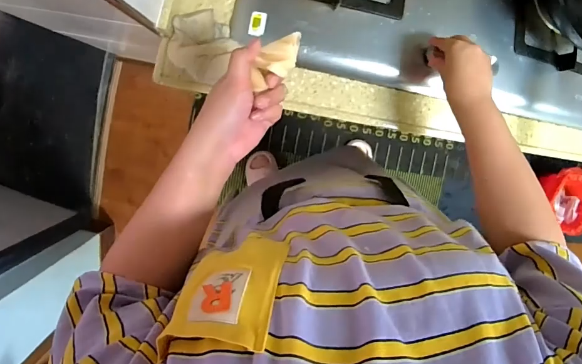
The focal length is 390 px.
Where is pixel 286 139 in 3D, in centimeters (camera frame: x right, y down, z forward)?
(-1.8, -15.9, 144.6)

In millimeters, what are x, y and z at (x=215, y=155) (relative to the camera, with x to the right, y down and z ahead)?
(-75, -25, 382)

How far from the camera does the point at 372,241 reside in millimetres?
326

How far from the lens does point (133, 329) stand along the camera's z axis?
0.302 m

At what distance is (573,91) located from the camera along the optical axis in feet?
1.968

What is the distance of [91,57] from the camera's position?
4.522 ft

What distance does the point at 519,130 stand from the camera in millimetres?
622

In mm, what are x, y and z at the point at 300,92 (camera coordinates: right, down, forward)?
(14, -141, 604)

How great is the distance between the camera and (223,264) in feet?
0.975

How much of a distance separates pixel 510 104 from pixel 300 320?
22.46 inches

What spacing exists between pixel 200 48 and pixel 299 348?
0.467m

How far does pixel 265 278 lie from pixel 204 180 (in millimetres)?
146

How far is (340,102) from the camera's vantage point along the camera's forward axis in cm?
60.2

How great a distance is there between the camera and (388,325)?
9.53 inches

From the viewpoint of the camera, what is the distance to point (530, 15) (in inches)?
22.68
